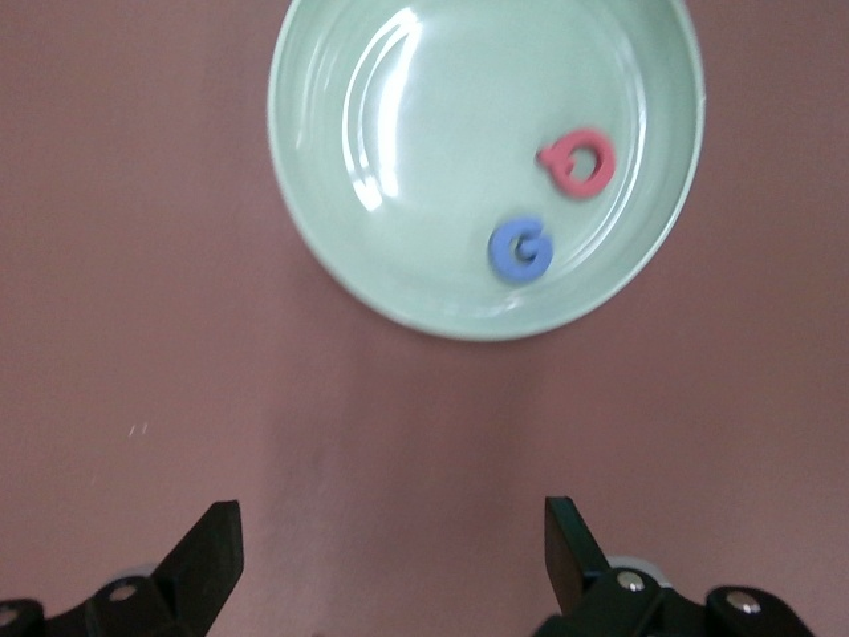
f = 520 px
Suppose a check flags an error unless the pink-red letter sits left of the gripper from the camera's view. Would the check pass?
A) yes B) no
B) no
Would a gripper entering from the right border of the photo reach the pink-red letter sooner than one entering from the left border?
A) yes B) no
A) yes
